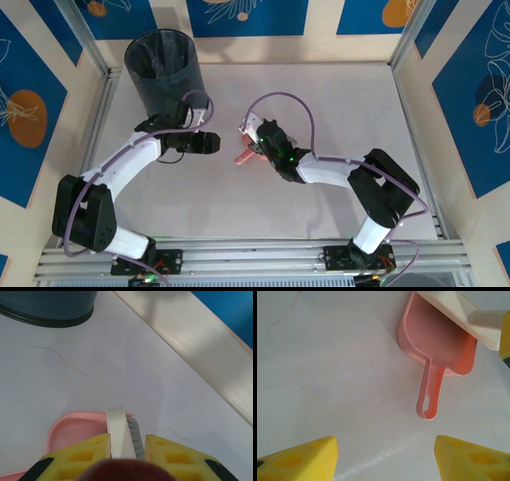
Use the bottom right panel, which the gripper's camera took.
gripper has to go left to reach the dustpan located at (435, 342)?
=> No.
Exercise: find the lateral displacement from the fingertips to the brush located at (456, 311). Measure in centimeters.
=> 8.8 cm to the right to line up with the brush located at (456, 311).
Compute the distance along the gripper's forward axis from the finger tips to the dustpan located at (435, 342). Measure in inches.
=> 7.4 in in the pointing direction.
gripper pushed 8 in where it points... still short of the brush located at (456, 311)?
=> No.
